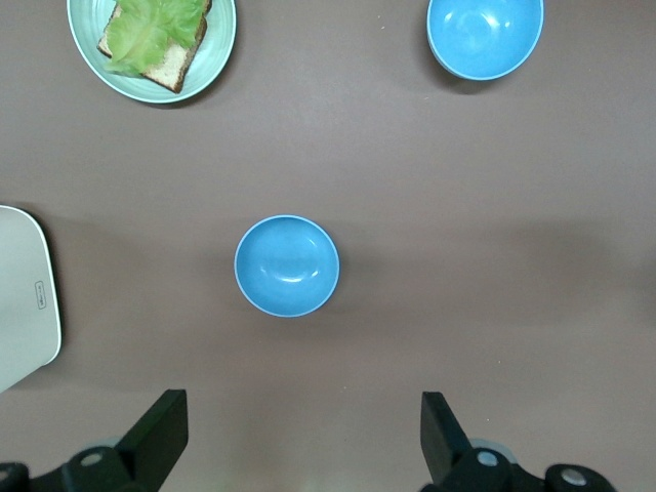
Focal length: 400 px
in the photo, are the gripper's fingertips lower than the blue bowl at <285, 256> yes
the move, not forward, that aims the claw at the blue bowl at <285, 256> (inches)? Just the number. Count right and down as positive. -2.1, -0.8
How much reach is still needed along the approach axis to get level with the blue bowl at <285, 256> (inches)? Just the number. 15.2
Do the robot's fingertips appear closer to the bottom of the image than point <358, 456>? no
